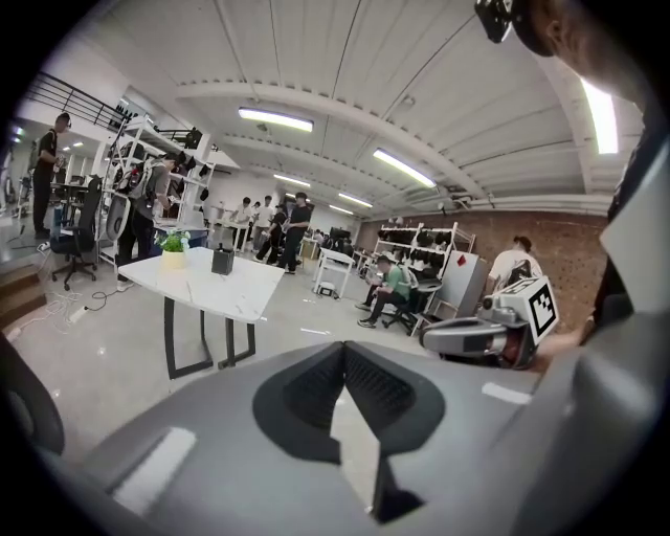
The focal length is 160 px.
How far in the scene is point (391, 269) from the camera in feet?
7.675

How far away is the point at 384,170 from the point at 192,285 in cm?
390.6

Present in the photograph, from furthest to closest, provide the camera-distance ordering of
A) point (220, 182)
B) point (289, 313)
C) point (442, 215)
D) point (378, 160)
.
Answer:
point (220, 182)
point (442, 215)
point (378, 160)
point (289, 313)

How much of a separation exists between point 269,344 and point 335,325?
3.120 feet

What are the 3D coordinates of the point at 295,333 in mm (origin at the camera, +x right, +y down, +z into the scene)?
(-444, 729, 1604)

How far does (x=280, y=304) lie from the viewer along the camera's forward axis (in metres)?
2.104

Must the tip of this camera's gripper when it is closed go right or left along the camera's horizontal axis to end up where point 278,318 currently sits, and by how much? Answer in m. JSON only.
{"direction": "left", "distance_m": 0.693}

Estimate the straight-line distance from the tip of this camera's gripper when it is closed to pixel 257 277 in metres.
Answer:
0.862

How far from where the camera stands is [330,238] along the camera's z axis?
16.231 ft

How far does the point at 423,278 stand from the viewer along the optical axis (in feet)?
8.328

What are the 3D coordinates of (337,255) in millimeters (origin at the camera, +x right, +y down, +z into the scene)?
(15, -191, 2921)

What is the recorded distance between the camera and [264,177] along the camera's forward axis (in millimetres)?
4612

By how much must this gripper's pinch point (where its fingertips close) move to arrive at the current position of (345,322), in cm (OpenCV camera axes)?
(12.3, 76.0, 206.9)

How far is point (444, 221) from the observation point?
334.3 cm

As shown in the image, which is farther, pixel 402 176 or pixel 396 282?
pixel 402 176

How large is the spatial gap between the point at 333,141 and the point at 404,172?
1626mm

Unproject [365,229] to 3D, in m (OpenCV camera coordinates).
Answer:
(1.010, -1.268, 5.352)

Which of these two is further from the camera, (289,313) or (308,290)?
(308,290)

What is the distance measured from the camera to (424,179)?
228.2cm

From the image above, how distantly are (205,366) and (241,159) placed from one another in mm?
5697

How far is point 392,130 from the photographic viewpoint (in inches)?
69.44

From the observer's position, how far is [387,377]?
0.066m

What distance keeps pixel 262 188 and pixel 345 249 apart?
3.461 metres

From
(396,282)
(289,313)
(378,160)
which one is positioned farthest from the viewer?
(378,160)

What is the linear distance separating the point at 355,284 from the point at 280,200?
3.654 meters

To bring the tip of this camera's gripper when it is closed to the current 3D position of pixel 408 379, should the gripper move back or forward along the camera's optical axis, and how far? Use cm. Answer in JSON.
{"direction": "back", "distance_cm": 5.2}

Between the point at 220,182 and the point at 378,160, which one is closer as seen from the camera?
the point at 378,160
